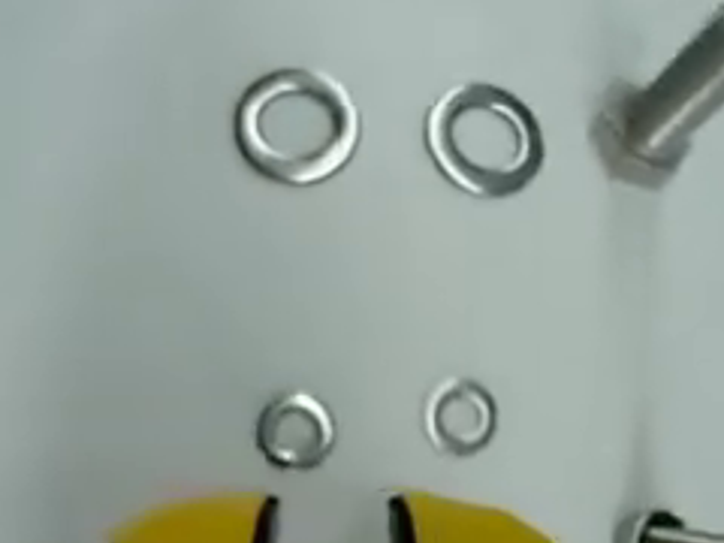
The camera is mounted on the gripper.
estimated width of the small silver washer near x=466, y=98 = 35 millimetres
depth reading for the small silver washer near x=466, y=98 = 185 millimetres
